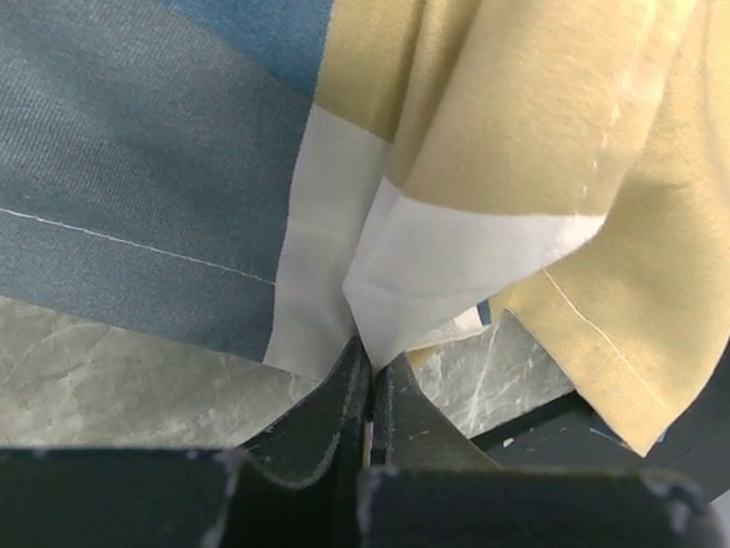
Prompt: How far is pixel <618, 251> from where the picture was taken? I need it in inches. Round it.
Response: 7 in

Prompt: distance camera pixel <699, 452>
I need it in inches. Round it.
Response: 13 in

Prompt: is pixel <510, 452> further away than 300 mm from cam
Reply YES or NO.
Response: NO

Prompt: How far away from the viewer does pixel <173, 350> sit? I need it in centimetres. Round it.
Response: 18 cm

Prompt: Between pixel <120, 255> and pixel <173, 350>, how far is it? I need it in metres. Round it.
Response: 0.03 m

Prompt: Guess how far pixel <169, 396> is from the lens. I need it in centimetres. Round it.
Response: 18 cm

